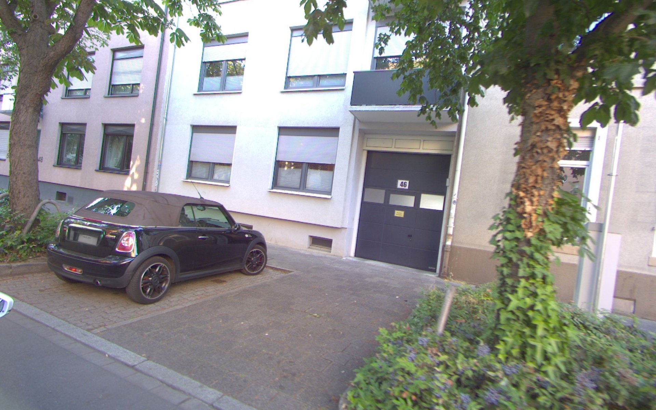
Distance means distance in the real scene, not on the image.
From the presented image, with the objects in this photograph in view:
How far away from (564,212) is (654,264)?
6.28 metres

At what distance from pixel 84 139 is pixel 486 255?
64.3 feet

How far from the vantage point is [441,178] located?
899 centimetres

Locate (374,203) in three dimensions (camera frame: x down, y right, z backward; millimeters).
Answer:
(-306, 1293, -9756)

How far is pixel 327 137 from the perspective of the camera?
9760 millimetres

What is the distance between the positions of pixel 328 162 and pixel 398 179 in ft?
6.69

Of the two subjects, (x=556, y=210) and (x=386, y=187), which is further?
(x=386, y=187)

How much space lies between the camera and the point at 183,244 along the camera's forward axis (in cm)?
489

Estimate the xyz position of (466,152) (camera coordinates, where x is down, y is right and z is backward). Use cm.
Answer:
(-143, 332, -816)

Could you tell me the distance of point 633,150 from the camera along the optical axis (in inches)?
269

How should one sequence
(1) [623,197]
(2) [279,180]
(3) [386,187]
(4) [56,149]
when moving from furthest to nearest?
(4) [56,149], (2) [279,180], (3) [386,187], (1) [623,197]

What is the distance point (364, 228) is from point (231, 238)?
471 centimetres

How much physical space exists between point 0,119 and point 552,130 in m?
24.8

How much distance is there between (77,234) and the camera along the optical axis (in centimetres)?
436

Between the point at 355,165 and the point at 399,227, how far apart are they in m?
2.06

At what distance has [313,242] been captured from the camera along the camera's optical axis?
10033 millimetres

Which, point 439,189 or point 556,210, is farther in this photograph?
point 439,189

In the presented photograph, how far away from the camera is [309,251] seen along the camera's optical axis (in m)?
9.88

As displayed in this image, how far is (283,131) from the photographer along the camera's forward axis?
1042 centimetres

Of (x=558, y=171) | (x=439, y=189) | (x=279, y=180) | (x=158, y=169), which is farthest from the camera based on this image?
(x=158, y=169)

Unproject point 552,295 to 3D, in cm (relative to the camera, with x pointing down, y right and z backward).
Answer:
(56, 161, -243)

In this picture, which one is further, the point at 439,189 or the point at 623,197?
the point at 439,189

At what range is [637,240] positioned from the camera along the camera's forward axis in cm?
673
